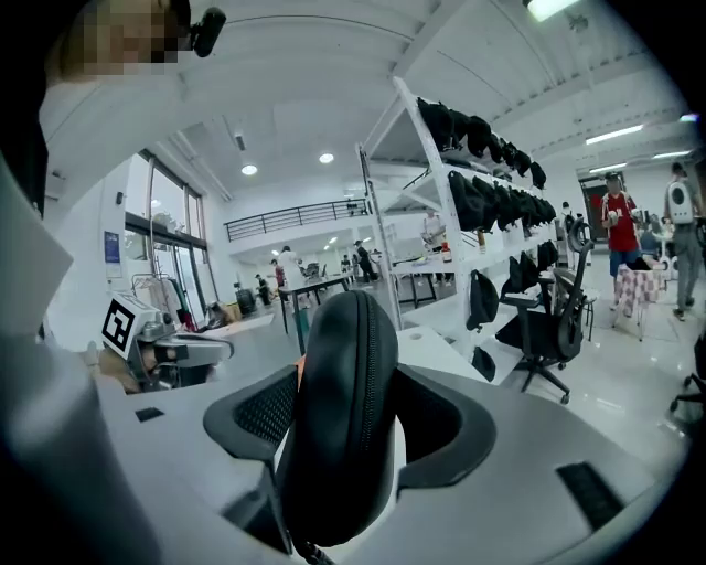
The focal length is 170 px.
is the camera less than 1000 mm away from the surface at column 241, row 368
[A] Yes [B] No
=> B
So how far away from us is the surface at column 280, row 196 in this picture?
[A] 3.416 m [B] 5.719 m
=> B
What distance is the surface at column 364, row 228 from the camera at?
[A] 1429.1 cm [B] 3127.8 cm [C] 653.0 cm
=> C
